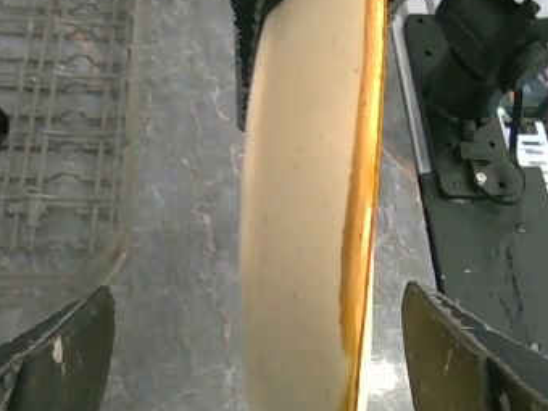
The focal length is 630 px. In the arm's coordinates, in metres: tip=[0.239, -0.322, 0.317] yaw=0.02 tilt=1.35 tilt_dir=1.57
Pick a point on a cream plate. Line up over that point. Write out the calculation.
Cream plate: pixel (316, 84)
Going straight down, the gripper lands at: (256, 302)
Gap right in the image ≈ 0.008 m
Gap up in the image ≈ 0.025 m
Image right, in the arm's axes = (cos(yaw), sin(yaw)) = (cos(0.02), sin(0.02)) = (1.000, 0.020)
Image up, in the arm's axes = (-sin(yaw), cos(yaw)) = (-0.020, 1.000)
Move = gap right × image right + gap up × image up = 0.008 × (1.000, 0.020) + 0.025 × (-0.020, 1.000) = (0.007, 0.025) m
Target = tip + move = (0.239, -0.322) + (0.007, 0.025) = (0.246, -0.297) m
Distance to move = √(0.007² + 0.025²) = 0.026 m
Lined up before moving (within 0.02 m)? 0.026 ≥ 0.02, so no
